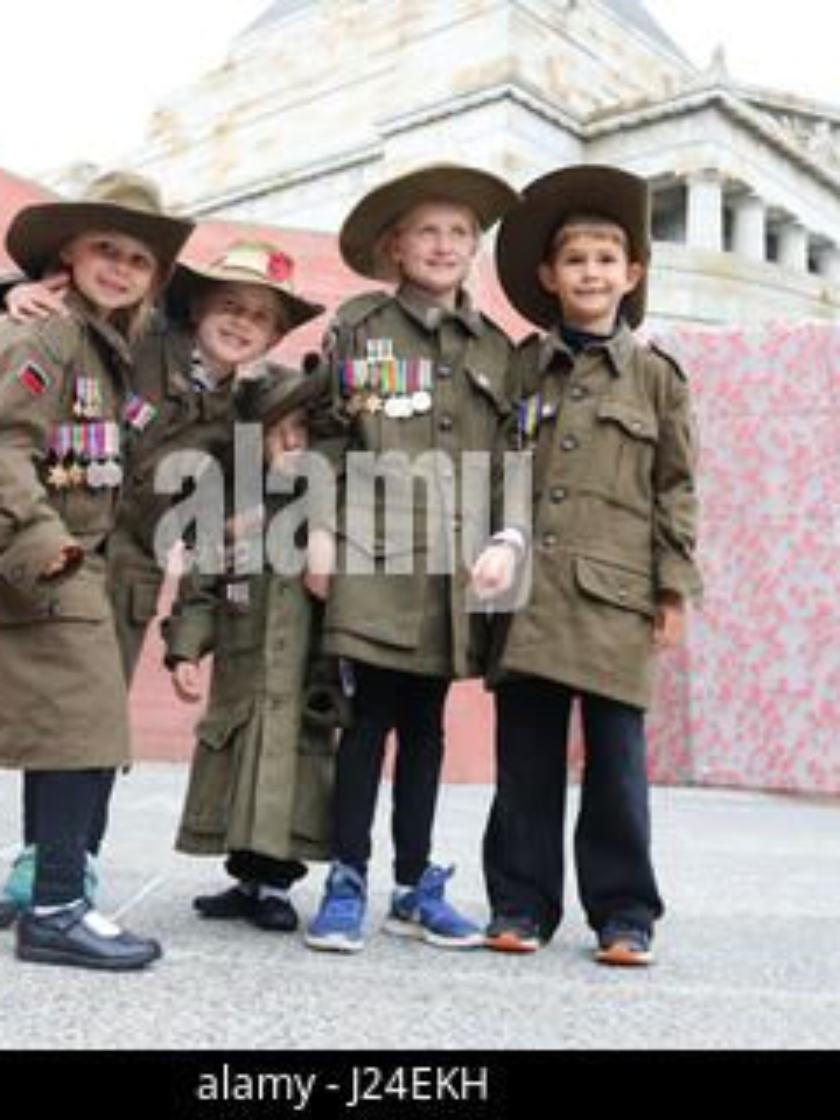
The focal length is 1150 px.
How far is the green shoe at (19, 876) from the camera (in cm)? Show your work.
Opposite edges: (25, 845), (19, 907)
Physical span parallel to the image plane ≈ 13.5 cm
Apparent span = √((25 − 19)² + (907 − 845)²) = 62 px
Distance from the camera = focal length × physical span / apparent span = 1150 × 13.5 / 62 = 250.4 cm
